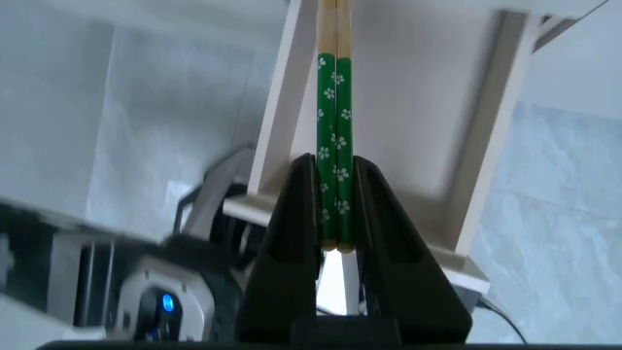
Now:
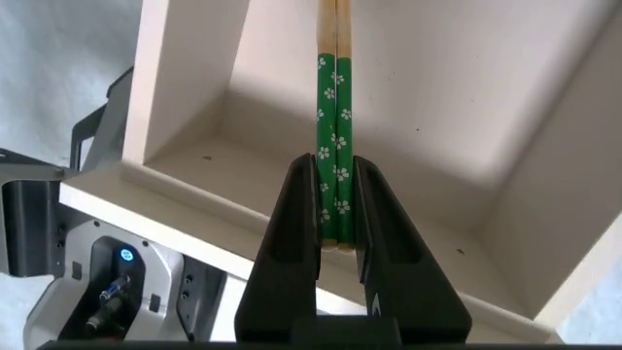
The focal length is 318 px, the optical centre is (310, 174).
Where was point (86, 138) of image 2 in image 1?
[186, 204]
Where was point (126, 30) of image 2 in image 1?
[210, 136]
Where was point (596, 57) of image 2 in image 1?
[476, 128]
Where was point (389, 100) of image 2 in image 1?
[382, 159]
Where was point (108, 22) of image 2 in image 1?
[198, 132]
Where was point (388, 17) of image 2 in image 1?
[375, 118]
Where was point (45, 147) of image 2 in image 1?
[141, 223]
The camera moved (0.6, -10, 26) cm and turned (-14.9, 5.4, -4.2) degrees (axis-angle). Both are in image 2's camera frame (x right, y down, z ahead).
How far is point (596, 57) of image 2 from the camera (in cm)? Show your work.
In image 1: (476, 128)
Lens distortion: small
With the camera's turn undone = (476, 128) rotated by (14.9, -5.4, 4.2) degrees = (455, 54)
Disparity in x = 455 − 596 = -141 px
Pixels from centre = 455 − 310 = 145 px
Depth = (focal length × move right − pixels from centre × move ahead) ÷ disparity = (318 × 0.6 − 145 × 26) ÷ (-141) = (190.8 − 3770) ÷ (-141) = -3579.2 ÷ (-141) = 25.4 cm
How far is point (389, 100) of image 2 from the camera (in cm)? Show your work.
In image 1: (382, 159)
Lens distortion: small
With the camera's turn undone = (382, 159) rotated by (14.9, -5.4, 4.2) degrees = (357, 79)
Disparity in x = 357 − 389 = -32 px
Pixels from centre = 357 − 310 = 47 px
Depth = (focal length × move right − pixels from centre × move ahead) ÷ disparity = (318 × 0.6 − 47 × 26) ÷ (-32) = (190.8 − 1222) ÷ (-32) = -1031.2 ÷ (-32) = 32.2 cm
